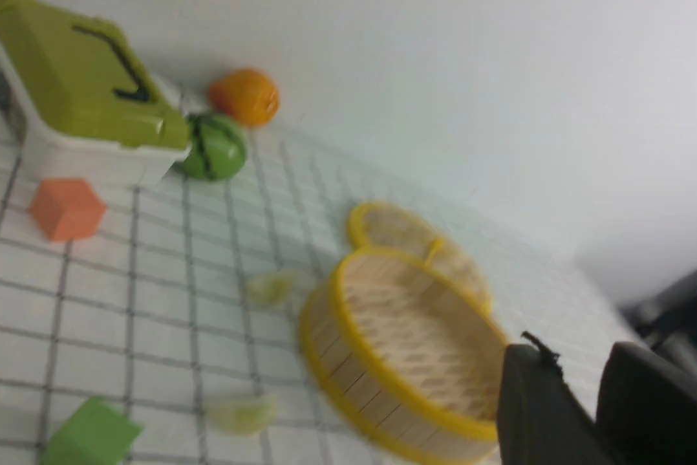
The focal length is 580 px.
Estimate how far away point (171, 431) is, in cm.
39.1
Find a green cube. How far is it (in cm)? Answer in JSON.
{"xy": [92, 441], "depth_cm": 31.7}
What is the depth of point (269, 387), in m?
0.480
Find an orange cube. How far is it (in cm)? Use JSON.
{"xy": [66, 210], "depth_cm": 43.1}
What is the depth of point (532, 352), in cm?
11.0
